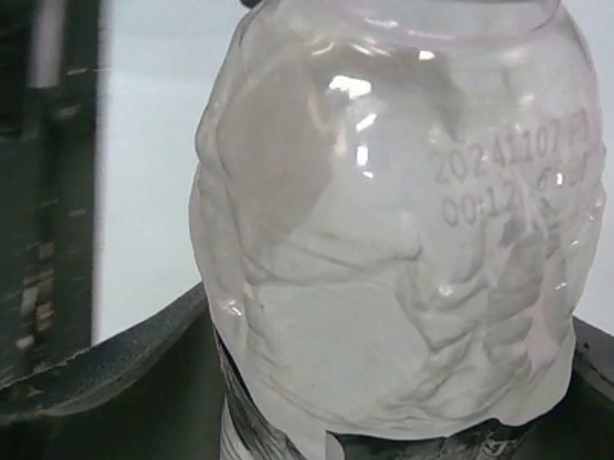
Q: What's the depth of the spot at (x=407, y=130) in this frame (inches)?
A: roughly 2.3 inches
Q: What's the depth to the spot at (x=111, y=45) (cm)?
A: roughly 44.9 centimetres
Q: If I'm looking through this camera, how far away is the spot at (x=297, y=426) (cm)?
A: roughly 8.0 centimetres
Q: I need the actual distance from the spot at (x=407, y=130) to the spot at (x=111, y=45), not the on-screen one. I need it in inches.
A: roughly 17.2 inches
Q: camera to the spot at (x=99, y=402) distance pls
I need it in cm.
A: roughly 7.5 centimetres
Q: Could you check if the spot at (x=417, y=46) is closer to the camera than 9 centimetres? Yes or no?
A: yes
